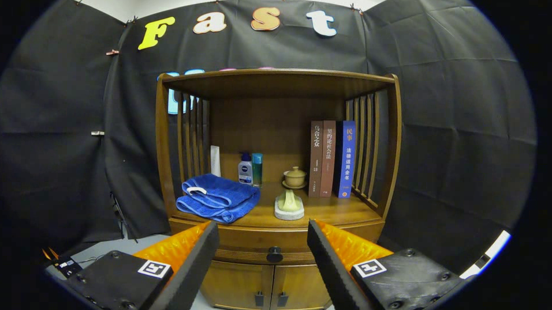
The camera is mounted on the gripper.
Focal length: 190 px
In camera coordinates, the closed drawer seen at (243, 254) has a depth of 40 centimetres.
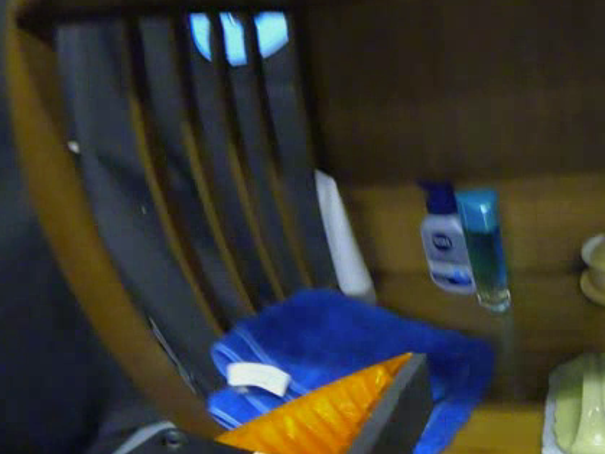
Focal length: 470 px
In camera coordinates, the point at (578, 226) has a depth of 43 centimetres.
